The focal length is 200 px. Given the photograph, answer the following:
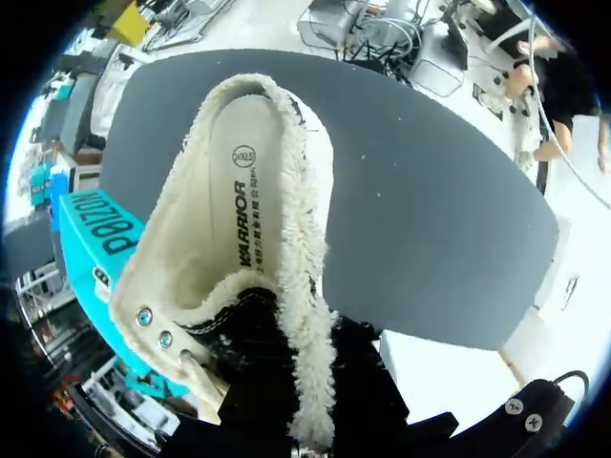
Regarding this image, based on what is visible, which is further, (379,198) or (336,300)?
(336,300)

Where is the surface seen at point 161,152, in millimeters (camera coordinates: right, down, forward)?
(-272, -150, 271)

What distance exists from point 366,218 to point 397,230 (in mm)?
47

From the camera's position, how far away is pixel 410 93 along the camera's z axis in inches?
8.11

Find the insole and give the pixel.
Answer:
(240, 200)

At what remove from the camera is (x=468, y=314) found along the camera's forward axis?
0.27m

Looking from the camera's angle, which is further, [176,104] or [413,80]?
[413,80]

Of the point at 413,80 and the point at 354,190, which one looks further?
the point at 413,80

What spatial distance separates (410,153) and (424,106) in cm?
8.0

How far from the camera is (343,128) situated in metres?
0.23

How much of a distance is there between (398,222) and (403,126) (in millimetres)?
132

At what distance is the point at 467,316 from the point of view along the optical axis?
0.873ft

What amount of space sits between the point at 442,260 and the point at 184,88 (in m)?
0.52

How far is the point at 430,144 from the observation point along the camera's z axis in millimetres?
220

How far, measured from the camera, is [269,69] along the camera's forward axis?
0.22 m

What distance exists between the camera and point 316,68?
0.21 meters

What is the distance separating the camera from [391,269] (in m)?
0.27

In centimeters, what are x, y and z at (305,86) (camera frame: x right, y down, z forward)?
(-0.8, -20.3, 22.3)
